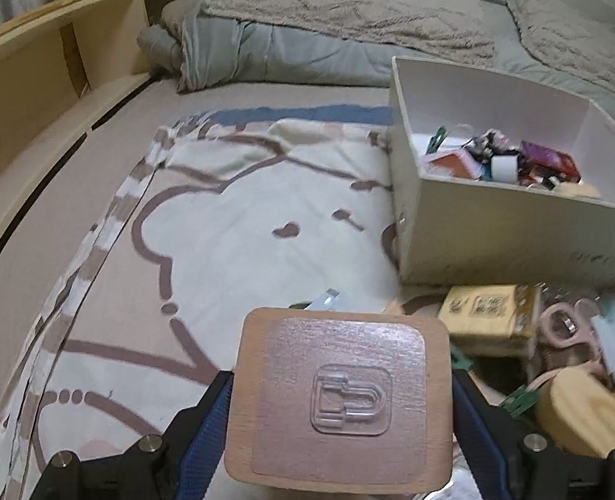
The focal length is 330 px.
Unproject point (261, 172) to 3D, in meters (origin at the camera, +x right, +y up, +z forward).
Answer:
(-0.056, 0.094, 0.397)

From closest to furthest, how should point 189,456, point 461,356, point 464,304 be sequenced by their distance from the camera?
1. point 189,456
2. point 461,356
3. point 464,304

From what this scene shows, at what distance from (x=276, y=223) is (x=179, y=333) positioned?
146mm

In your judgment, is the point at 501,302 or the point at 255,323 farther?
the point at 501,302

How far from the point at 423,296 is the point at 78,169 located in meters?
0.554

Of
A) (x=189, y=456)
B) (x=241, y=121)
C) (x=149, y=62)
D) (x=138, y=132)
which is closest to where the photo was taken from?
(x=189, y=456)

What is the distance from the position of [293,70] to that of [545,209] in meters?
0.593

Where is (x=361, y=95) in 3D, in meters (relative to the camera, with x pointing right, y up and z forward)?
(0.101, 0.311, 0.611)

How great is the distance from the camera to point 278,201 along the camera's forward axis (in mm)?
357

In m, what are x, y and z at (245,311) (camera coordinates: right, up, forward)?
(-0.050, -0.048, 0.258)

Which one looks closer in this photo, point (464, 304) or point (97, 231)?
point (464, 304)

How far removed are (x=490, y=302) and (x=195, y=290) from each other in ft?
0.763

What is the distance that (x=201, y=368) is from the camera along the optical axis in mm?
221

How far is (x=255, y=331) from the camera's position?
0.112 m

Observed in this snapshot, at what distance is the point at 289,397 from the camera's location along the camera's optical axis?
3.82 inches

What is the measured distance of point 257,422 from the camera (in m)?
0.094

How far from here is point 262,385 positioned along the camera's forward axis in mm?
100

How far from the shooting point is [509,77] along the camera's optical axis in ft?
1.120

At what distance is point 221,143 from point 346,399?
14.89 inches

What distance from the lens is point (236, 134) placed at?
0.409 meters

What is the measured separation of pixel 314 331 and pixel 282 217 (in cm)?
23.8

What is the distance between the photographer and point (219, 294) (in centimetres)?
26.8

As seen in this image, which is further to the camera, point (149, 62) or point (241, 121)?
point (149, 62)
